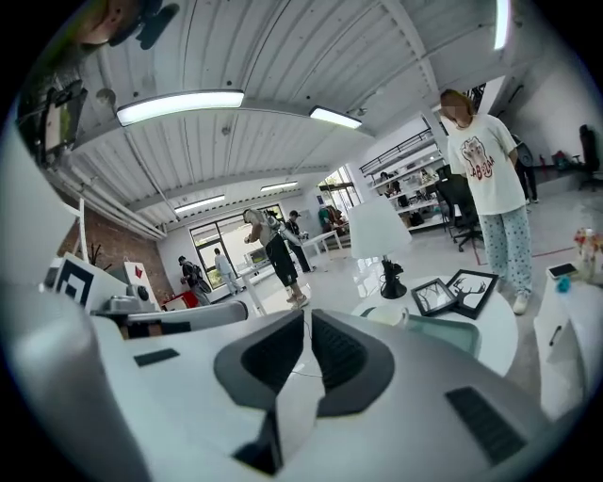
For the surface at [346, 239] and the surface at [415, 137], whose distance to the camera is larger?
The surface at [346, 239].
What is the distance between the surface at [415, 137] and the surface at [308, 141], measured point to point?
Approx. 9.6 feet.
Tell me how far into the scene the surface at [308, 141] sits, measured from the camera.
Approx. 9.2 feet.
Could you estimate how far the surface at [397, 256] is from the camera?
Approx. 7.4 feet.
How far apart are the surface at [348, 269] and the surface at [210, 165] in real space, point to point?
Approx. 11.0 feet.
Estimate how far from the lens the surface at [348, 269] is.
Approx. 8.9 feet.
